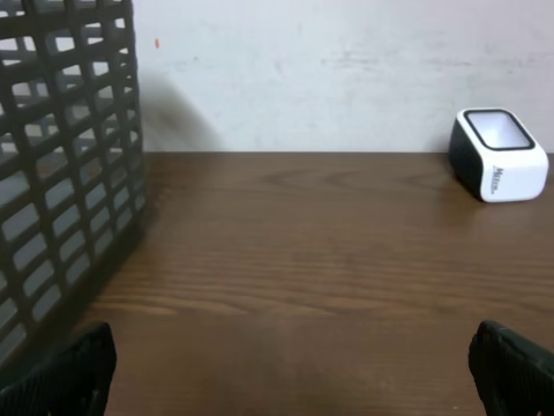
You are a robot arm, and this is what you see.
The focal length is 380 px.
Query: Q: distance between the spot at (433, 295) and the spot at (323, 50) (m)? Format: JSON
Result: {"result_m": 0.362}
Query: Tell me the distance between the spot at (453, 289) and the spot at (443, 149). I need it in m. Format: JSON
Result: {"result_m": 0.333}
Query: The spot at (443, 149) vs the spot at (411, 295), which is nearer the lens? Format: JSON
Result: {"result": "spot at (411, 295)"}
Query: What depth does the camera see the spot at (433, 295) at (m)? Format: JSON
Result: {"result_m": 0.337}
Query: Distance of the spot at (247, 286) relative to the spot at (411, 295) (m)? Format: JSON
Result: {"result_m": 0.151}
